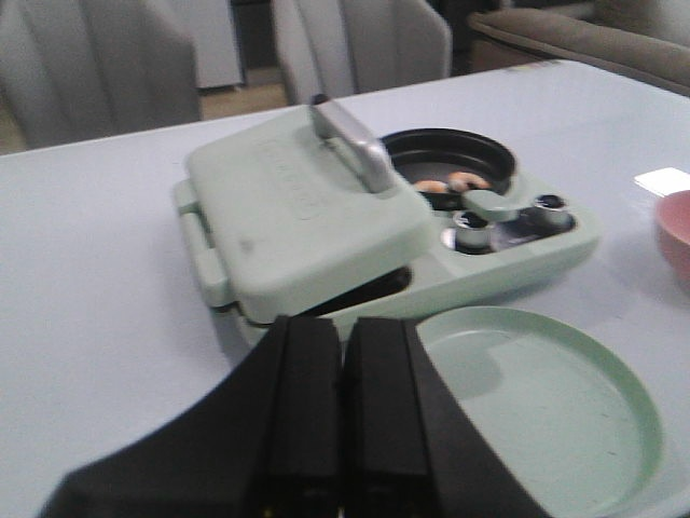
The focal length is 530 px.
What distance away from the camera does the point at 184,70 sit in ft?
4.638

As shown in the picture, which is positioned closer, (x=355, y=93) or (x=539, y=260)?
(x=539, y=260)

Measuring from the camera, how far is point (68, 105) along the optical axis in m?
1.437

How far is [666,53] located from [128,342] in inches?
57.37

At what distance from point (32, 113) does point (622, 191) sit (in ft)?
4.432

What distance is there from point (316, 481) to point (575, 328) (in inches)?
16.24

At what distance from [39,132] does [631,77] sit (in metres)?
1.559

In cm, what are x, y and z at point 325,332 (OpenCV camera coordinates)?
(-0.4, 2.0, 10.8)

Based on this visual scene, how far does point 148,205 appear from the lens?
66.9 cm

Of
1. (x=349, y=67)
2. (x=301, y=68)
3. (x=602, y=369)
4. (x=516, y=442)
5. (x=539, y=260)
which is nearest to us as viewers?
(x=516, y=442)

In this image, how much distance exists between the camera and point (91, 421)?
1.312ft

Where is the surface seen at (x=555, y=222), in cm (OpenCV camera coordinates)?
(19.4, -1.1, 49.2)

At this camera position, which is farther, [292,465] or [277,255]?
[277,255]

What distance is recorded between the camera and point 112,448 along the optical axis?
380 millimetres

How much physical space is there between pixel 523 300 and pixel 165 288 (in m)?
0.348

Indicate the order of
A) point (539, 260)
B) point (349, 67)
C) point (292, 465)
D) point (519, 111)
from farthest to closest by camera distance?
point (349, 67) → point (519, 111) → point (539, 260) → point (292, 465)

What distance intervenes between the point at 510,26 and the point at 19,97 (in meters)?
1.485

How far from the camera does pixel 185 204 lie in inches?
19.58

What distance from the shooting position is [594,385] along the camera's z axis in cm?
40.6

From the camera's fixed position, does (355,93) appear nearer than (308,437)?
No

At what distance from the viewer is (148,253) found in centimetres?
58.2

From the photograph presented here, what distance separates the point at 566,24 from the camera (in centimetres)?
163.5

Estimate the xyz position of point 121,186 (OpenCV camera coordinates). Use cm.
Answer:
(-30.2, -6.6, 71.4)
